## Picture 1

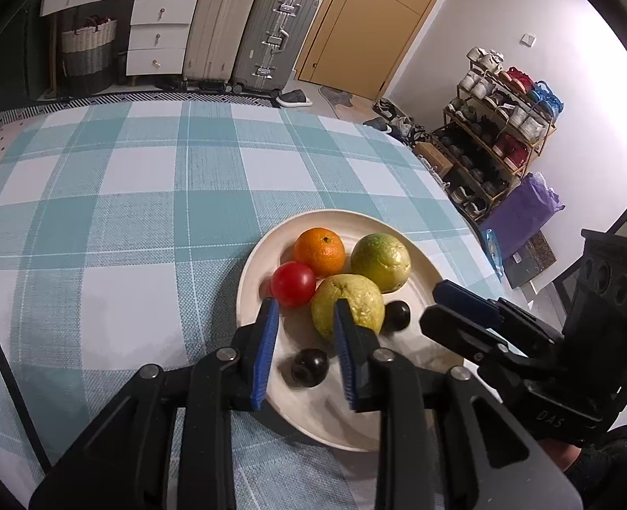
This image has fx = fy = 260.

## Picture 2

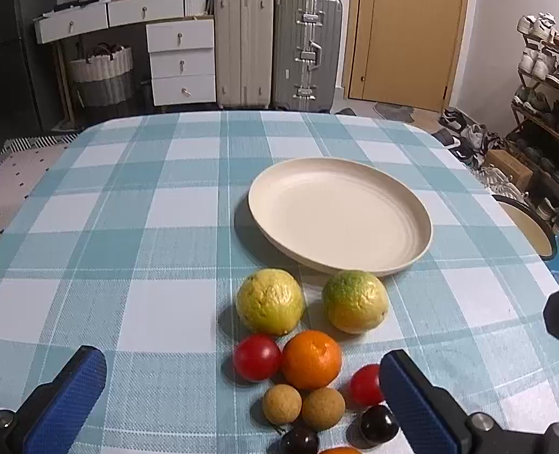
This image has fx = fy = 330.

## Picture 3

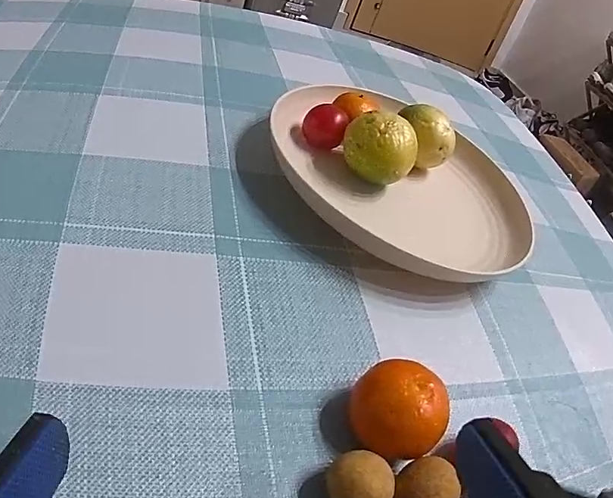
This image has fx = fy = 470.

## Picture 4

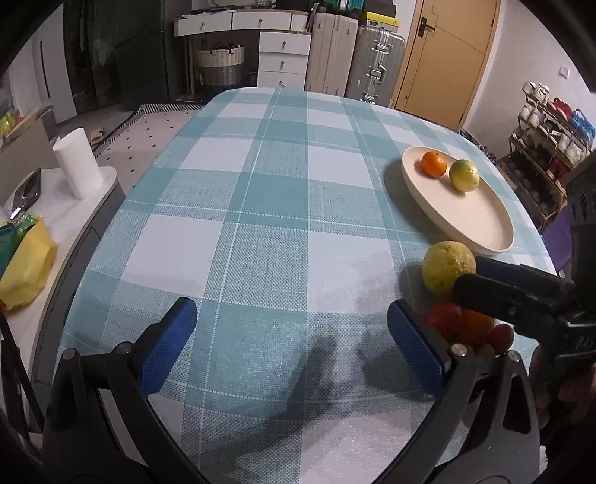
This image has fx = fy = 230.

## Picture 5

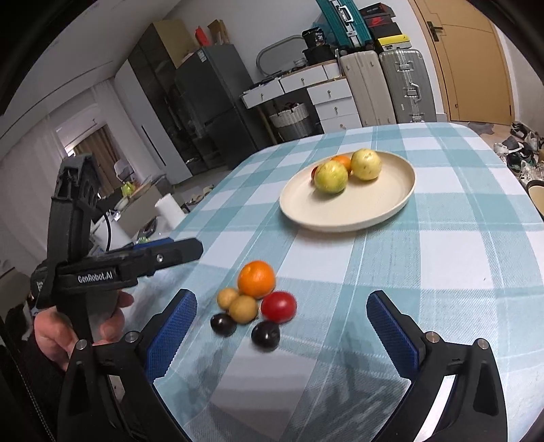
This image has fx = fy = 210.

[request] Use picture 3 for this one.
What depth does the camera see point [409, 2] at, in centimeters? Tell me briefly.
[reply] 211.8 cm or so.
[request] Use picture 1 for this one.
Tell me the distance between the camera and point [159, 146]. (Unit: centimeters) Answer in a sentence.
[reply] The depth is 22.7 cm.
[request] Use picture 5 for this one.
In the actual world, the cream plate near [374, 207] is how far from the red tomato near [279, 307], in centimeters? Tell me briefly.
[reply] 16.8 cm or so.
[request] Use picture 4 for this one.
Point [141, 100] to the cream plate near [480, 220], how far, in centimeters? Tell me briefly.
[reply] About 218.7 cm apart.
